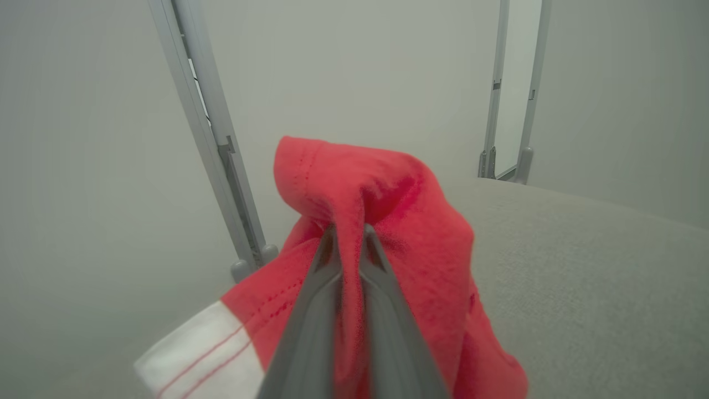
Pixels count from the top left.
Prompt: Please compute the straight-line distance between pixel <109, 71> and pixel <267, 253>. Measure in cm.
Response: 43.1 cm

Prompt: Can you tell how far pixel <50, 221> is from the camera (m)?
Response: 0.371 m

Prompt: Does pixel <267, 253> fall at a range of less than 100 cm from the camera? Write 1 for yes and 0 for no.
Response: 1

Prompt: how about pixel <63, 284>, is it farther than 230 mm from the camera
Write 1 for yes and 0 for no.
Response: 1

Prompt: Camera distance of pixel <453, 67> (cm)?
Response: 84.6 cm

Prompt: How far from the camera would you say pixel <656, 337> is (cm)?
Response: 20.9 cm

